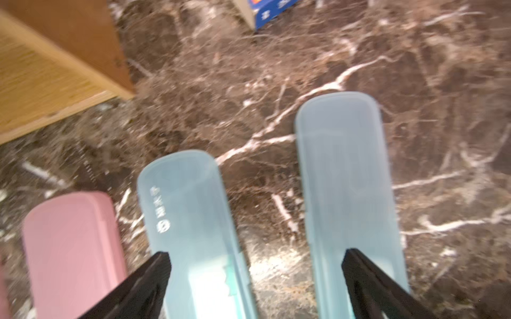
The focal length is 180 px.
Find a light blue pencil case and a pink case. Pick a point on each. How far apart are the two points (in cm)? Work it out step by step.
Light blue pencil case: at (190, 229), depth ≈ 17.5 cm
Pink case: at (71, 239), depth ≈ 15.9 cm
Gap in the image plane ≈ 10.0 cm
Depth gap = 17.5 - 15.9 = 1.6 cm
Distance = √(gap in the image plane² + depth gap²) = √(10.0² + 1.6²) = 10.1 cm
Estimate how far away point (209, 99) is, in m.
0.184
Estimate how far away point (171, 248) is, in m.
0.174
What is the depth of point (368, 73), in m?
0.180
